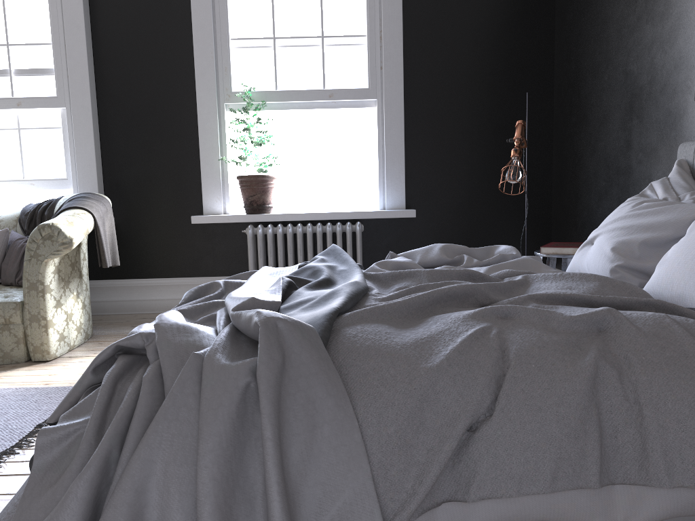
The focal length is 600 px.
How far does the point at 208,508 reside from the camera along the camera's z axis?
4.42 ft

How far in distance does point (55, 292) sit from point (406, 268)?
2.62m

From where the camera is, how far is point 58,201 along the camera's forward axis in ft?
15.8

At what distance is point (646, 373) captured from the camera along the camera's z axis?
159 centimetres

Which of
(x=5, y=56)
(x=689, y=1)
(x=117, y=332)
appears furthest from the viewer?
(x=5, y=56)

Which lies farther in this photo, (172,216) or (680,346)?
(172,216)

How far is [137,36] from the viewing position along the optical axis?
5.39 m

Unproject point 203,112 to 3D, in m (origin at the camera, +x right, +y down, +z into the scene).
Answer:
(-1.28, -1.43, 5.35)

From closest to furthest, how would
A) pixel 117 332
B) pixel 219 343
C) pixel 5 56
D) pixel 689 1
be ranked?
1. pixel 219 343
2. pixel 689 1
3. pixel 117 332
4. pixel 5 56

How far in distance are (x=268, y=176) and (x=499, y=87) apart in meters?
2.26

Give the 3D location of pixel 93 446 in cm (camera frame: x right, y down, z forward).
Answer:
(-62, 43, 148)

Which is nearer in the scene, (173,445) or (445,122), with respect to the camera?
(173,445)

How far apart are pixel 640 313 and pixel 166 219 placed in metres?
4.63

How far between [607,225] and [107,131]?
445 cm

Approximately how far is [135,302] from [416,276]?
153 inches

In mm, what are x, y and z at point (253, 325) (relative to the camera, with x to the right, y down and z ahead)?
(-245, 139, 1570)

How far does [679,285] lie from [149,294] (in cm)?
469

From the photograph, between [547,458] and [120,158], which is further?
[120,158]

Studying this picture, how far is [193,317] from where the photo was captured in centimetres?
208

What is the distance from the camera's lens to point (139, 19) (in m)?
5.37

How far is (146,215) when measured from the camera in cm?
560

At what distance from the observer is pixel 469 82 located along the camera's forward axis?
216 inches

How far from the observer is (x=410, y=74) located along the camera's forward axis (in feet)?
17.9
